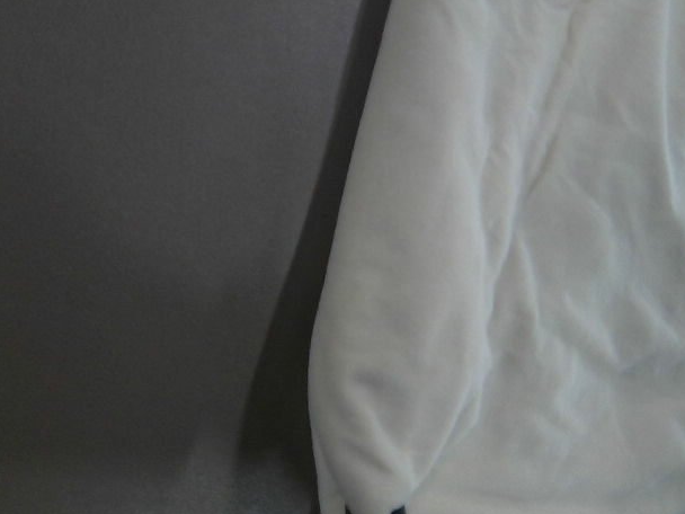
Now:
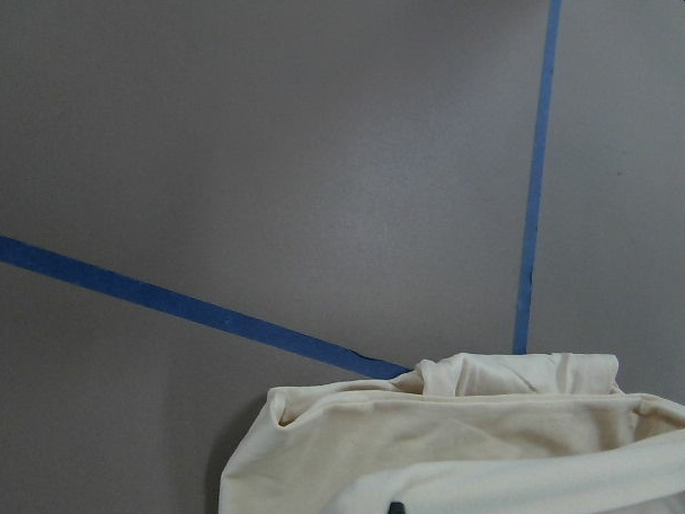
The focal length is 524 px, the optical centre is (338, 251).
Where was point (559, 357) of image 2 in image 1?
out of view
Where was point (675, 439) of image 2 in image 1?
out of view
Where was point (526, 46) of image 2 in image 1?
out of view
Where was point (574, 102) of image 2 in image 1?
out of view
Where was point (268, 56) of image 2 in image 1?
out of view
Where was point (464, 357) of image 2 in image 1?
out of view
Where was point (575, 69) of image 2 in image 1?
out of view
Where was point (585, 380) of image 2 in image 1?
out of view
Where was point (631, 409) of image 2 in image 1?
out of view
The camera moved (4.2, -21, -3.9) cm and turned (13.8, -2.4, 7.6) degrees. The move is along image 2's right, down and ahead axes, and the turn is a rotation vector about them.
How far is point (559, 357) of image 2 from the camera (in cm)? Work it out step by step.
Match in image 1: out of view, so can't triangulate
Depth by eye ≈ 30.2 cm
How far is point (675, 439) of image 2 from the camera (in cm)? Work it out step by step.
Match in image 1: out of view, so can't triangulate
Depth by eye ≈ 28.7 cm
